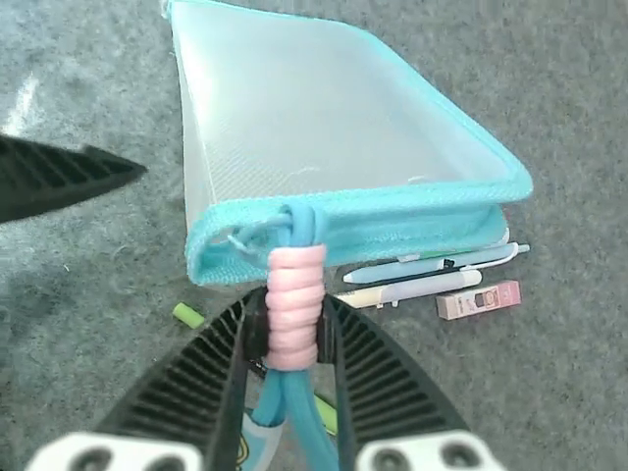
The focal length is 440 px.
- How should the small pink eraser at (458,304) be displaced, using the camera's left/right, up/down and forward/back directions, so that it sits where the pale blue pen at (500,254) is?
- Right: 35 mm, up: 35 mm and forward: 13 mm.
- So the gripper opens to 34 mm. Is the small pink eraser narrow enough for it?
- Yes.
